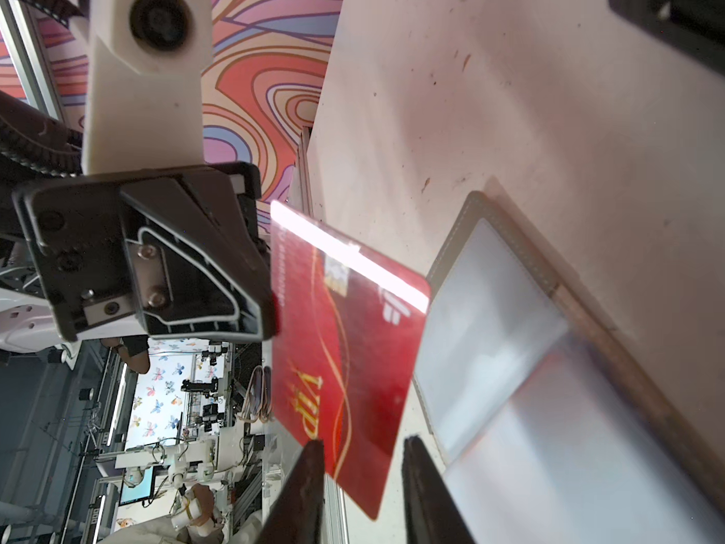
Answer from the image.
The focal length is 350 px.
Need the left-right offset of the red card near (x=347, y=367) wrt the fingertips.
left by 0.3 cm
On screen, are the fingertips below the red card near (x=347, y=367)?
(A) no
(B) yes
B
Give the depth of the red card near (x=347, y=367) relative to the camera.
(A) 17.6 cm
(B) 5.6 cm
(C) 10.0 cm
C
